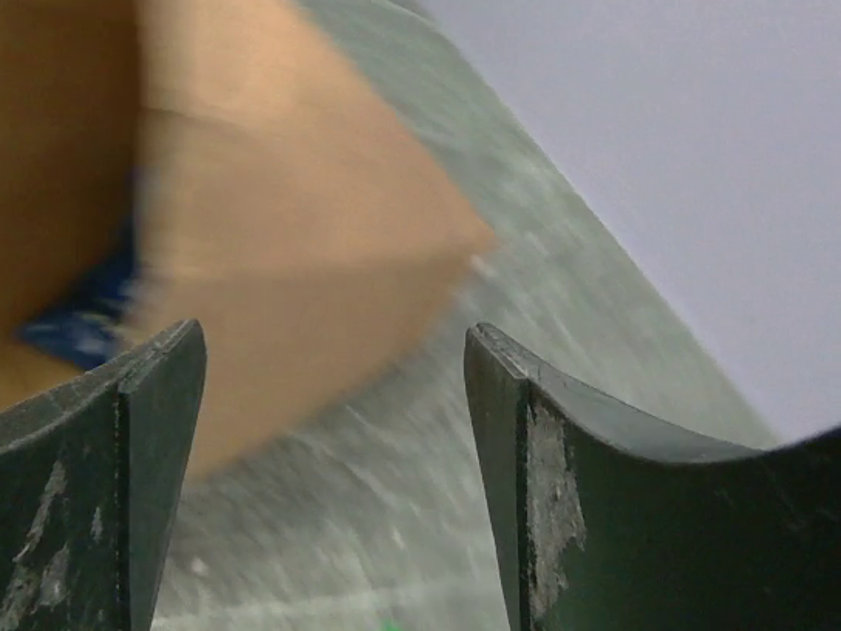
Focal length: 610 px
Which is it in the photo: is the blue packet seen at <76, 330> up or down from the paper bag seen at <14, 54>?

Down.

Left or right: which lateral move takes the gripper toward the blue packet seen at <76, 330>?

Left.

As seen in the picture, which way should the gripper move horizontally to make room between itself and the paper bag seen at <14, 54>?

Right.

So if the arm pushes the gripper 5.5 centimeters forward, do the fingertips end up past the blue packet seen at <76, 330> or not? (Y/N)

N.

